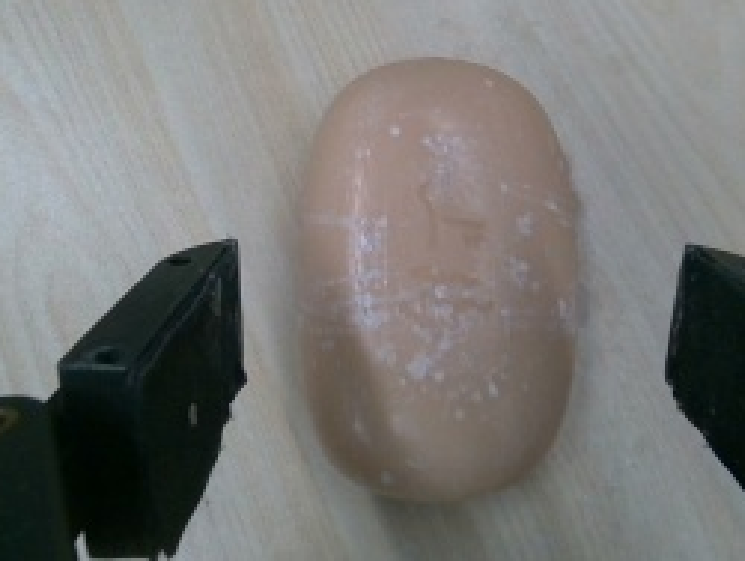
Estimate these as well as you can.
Prompt: From this photo, how wide is the peach soap bar seen at (439, 276) (cm)? A rough figure will do. Tell me briefly.
Response: Maybe 6 centimeters.

Prompt: Looking at this photo, what's the depth of the peach soap bar seen at (439, 276) (cm)? A rough figure will do. Tell me briefly.
Response: Around 12 centimeters.

